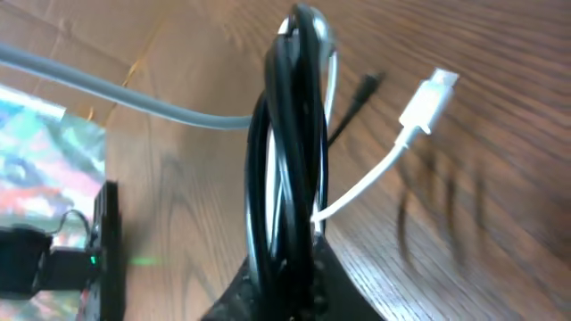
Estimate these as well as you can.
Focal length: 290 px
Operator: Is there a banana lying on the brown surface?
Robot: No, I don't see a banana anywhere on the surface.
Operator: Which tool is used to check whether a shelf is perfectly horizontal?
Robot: A spirit level
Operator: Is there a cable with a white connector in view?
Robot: Yes, a white cable ending in a white connector is in view.
Operator: Camera-to-pixel x=52, y=259 range?
Robot: Maybe 41 centimetres.
Operator: What's the distance from my viewpoint to pixel x=476, y=141?
Robot: Pixel x=476, y=141 sits about 17 centimetres away.
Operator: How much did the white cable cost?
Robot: I can't tell the cable's price from the photo.
Operator: For this image, determine the depth of the white plug at x=430, y=101.
Robot: Its depth is about 19 centimetres.
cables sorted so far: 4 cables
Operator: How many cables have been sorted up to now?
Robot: So far, 4 cables have been sorted.
